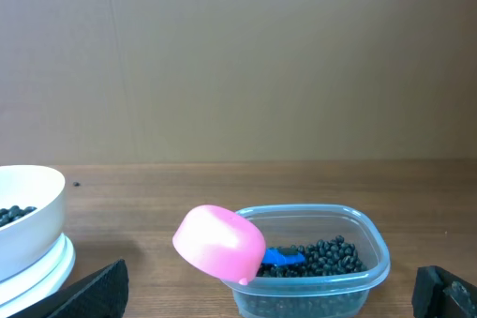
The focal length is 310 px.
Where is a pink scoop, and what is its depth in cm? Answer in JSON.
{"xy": [219, 244], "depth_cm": 21.7}
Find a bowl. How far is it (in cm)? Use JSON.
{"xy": [23, 186], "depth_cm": 36.9}
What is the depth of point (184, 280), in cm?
34.2
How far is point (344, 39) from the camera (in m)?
0.550
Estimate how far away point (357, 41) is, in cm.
55.3
